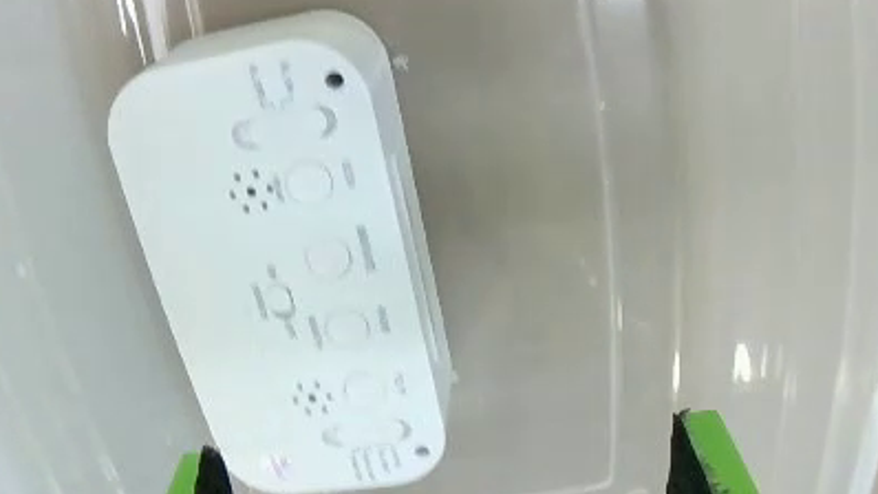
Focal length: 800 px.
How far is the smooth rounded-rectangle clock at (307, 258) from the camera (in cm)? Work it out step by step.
Actual size ≈ 7.3 cm
Opposite edges: (157, 292), (422, 233)
Apparent size = √((422 − 157)² + (292 − 233)²) = 271 px
Depth = focal length × actual size ÷ apparent size = 800 × 7.3 ÷ 271 = 21.5 cm
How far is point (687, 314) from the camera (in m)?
0.26
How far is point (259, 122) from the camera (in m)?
0.19
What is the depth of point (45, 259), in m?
0.20
